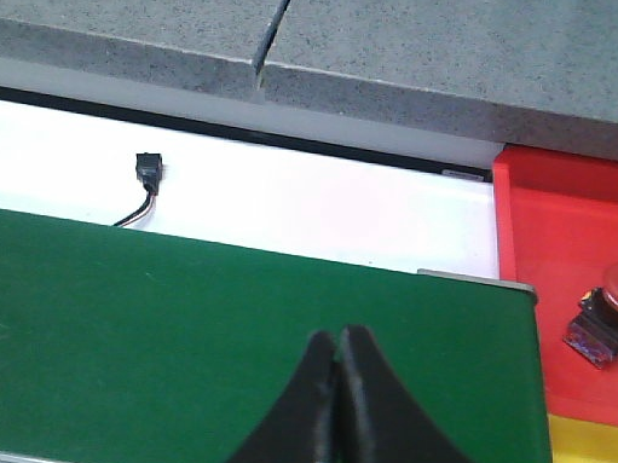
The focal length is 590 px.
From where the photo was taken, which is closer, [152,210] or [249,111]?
[152,210]

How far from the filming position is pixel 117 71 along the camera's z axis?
518 mm

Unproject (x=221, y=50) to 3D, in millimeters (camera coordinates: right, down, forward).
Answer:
(-71, -149, 490)

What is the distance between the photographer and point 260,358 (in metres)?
0.34

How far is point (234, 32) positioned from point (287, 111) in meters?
0.08

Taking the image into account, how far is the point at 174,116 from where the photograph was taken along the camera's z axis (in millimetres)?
575

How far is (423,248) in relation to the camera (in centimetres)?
48.7

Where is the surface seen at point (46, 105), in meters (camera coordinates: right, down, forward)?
(-0.248, -0.119, 0.576)

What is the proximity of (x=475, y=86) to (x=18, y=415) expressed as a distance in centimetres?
39.1

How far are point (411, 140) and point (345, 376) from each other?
1.518 ft

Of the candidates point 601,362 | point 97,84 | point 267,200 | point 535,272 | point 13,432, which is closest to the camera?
point 13,432

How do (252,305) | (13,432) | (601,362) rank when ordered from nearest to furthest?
(13,432), (252,305), (601,362)

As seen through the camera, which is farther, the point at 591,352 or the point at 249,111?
the point at 249,111

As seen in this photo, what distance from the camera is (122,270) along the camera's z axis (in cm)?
37.4

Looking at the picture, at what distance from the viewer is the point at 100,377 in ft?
1.08

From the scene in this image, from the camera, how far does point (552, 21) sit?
1.840ft

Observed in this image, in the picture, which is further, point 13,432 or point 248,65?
point 248,65

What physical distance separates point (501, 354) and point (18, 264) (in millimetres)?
295

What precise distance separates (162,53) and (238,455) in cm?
46.7

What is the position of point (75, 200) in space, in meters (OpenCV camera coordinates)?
(-0.191, -0.026, 0.500)

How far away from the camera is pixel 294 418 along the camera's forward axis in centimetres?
8.1

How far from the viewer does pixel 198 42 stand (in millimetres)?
494
